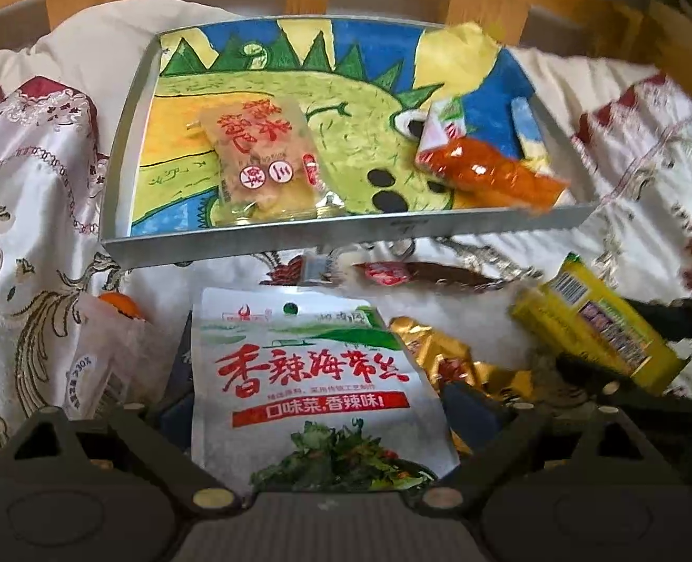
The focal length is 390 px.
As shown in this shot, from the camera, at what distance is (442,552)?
44 mm

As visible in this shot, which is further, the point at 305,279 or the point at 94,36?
the point at 94,36

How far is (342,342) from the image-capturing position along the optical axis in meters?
0.16

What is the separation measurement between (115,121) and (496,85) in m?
0.35

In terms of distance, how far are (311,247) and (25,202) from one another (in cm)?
18.3

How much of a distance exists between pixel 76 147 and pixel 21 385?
0.17 metres

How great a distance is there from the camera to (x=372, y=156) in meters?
0.28

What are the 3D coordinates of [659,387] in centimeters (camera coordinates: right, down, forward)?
(15.7, 5.1, 14.3)

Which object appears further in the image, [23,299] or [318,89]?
[318,89]

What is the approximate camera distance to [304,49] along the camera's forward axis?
1.083 ft

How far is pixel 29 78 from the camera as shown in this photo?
0.662ft

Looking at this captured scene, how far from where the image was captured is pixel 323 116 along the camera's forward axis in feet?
0.98

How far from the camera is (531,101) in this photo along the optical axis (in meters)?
0.31

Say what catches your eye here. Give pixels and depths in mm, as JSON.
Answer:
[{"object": "white pouch", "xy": [315, 378], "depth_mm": 144}]

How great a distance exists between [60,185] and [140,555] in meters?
0.24

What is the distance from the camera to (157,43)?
0.950 ft

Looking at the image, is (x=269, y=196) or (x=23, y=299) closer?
(x=23, y=299)

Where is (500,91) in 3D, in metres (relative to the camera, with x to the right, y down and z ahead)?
(0.155, -0.189, 0.337)
